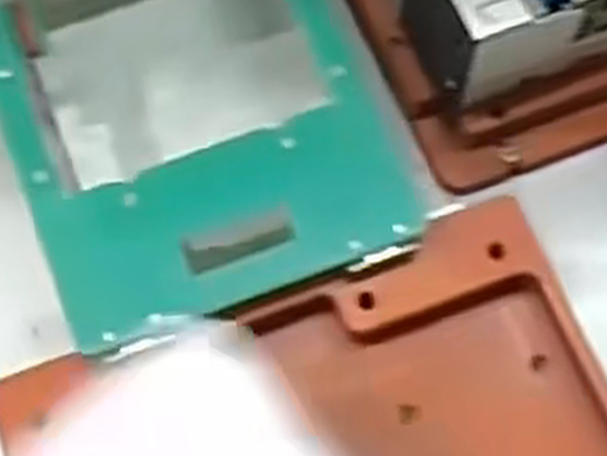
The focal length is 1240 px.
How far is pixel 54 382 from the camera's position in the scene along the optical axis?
1.381 feet

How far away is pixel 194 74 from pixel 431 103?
10.0 centimetres

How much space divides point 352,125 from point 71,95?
0.421 ft

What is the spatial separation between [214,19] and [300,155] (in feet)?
0.36

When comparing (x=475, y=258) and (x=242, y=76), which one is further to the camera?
(x=242, y=76)

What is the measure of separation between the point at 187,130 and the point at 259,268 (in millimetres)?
102

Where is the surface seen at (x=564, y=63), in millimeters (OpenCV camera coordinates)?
(104, -66, 503)

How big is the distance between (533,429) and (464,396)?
26 mm

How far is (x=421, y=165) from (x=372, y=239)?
104mm

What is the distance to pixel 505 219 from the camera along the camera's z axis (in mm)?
447

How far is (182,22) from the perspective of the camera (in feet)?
1.73

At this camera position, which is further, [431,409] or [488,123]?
[488,123]

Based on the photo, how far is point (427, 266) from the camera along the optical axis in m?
0.44

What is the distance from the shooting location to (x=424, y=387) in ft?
1.45

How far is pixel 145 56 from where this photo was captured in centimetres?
51.9

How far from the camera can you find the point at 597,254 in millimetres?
507

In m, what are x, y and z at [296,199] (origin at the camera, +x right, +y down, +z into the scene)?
(-0.002, -0.010, 0.441)

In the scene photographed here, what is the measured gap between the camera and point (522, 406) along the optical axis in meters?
0.44

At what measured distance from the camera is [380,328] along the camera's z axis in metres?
0.44

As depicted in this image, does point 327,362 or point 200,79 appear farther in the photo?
point 200,79

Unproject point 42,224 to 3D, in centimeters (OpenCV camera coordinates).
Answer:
(-9.1, -0.1, 42.9)
